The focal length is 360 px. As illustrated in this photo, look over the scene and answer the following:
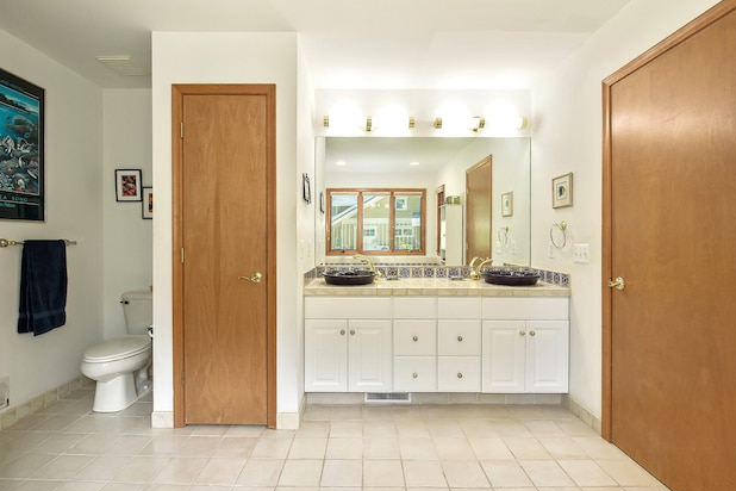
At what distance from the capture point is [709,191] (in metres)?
1.41

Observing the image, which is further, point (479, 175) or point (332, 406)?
point (479, 175)

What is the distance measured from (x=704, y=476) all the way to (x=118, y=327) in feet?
12.2

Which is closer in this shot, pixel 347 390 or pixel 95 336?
pixel 347 390

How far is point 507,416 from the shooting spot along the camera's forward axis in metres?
2.33

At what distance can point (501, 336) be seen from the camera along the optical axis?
2.38m

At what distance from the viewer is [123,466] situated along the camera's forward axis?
1.80 meters

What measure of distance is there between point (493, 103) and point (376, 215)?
1.32 metres

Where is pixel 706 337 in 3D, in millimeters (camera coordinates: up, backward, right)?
(-371, -1417, 1365)

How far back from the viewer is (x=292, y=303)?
2.16 metres

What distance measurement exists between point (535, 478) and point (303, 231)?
1866 millimetres

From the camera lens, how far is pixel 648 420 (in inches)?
67.6

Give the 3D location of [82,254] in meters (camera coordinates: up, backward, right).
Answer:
(-0.07, -2.72, -2.16)

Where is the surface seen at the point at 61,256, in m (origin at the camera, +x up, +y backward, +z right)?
(-0.08, -2.43, -2.08)

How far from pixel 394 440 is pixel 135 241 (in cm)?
251

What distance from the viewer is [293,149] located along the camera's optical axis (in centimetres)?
215

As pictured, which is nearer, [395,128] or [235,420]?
[235,420]

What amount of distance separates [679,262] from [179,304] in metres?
2.59

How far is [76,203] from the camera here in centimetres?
266

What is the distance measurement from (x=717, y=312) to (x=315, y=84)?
9.06ft

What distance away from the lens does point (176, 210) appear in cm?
213
